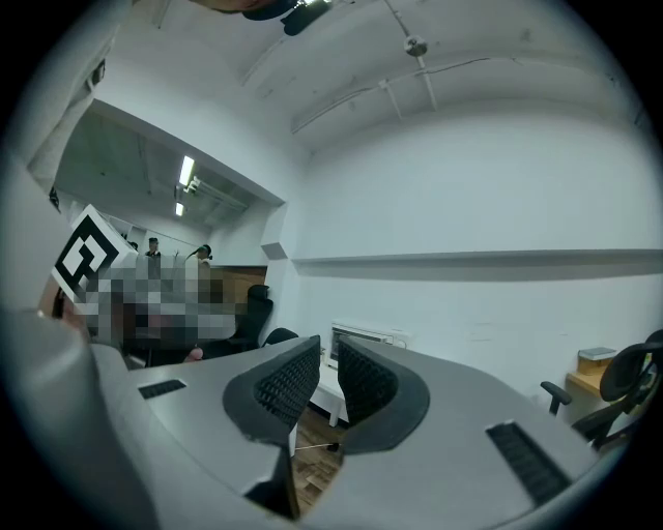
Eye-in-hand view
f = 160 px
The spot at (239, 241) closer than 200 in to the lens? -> yes
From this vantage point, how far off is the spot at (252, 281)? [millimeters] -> approximately 2472 mm
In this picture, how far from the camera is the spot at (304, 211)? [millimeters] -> approximately 1783 mm
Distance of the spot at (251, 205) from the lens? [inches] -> approximately 128.0 in
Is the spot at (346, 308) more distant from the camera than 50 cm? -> yes
